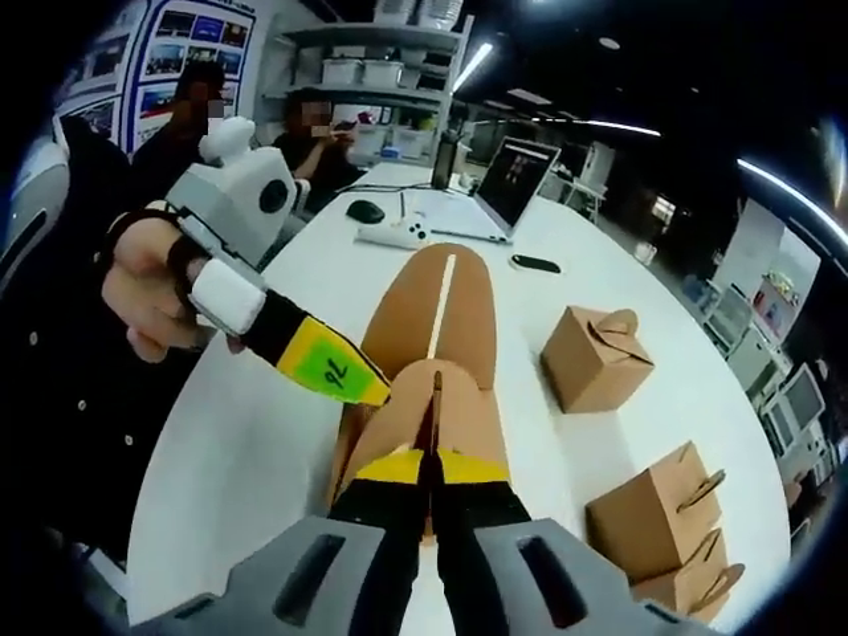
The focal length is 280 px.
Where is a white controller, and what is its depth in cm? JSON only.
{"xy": [411, 235], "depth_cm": 48.4}
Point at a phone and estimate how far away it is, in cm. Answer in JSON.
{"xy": [522, 261], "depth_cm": 54.5}
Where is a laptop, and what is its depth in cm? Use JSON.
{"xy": [520, 168], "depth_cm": 62.6}
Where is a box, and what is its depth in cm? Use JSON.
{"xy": [596, 363], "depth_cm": 23.6}
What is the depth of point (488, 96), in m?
4.425
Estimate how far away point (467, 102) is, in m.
4.566
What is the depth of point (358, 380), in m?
0.099
